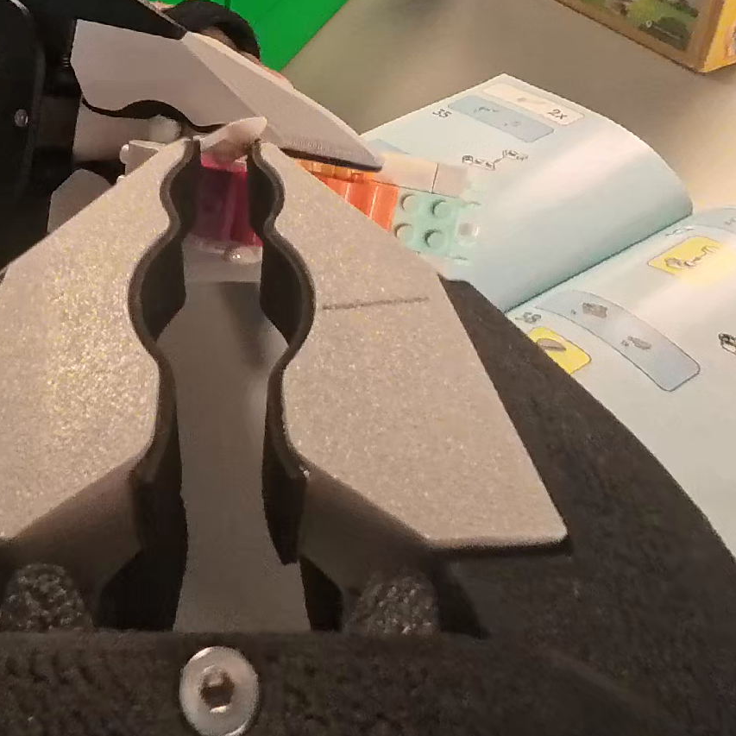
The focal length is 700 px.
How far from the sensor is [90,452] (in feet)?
0.235

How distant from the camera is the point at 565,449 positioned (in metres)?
0.082

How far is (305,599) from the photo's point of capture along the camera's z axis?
8.69 inches

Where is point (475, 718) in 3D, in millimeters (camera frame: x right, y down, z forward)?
(6, 23, 58)

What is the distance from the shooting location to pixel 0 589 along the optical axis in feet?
0.205

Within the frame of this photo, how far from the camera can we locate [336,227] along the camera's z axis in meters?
0.106

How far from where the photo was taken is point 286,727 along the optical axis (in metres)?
0.055

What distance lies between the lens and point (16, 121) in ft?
0.638

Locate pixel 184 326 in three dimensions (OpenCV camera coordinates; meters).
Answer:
(-0.077, -0.018, 0.281)

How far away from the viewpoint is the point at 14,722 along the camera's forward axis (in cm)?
5.1

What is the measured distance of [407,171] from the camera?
0.588 ft
